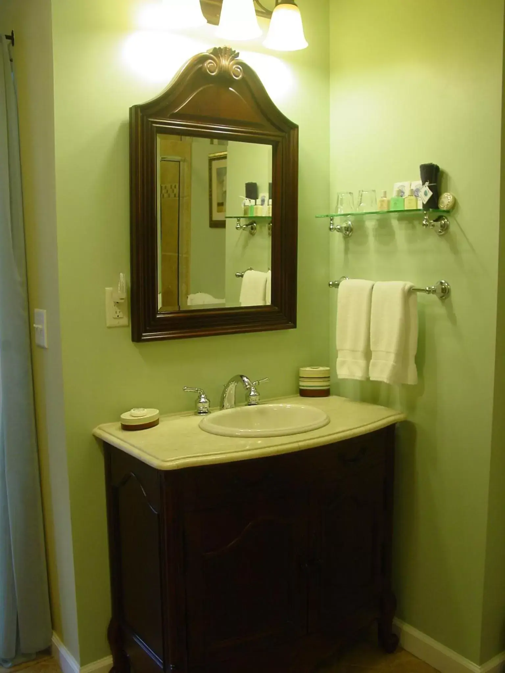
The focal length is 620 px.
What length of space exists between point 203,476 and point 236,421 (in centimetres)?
44

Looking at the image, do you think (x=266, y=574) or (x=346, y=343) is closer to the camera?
(x=266, y=574)

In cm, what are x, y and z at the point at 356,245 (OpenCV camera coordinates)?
(39, -34, 233)

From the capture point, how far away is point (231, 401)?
2.14 metres

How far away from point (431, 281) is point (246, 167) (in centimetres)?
75

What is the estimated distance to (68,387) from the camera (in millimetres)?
1897

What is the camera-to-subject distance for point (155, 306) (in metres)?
2.00

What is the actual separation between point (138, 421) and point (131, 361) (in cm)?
21

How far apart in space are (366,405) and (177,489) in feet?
2.83

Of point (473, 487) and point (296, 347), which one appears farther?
point (296, 347)

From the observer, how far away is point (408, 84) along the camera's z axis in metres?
2.08

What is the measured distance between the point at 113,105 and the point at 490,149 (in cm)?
114

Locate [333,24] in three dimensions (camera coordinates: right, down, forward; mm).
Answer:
(304, -1178, 2344)

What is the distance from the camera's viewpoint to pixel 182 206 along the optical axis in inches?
80.1

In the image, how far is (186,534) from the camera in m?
1.66

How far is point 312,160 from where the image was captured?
2369mm

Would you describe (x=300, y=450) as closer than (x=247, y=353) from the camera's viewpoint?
Yes

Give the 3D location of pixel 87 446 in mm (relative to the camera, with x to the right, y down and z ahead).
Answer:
(-514, 344, 1943)

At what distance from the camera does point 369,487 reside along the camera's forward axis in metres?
2.04

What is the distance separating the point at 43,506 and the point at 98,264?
87 centimetres

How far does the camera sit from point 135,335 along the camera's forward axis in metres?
1.98
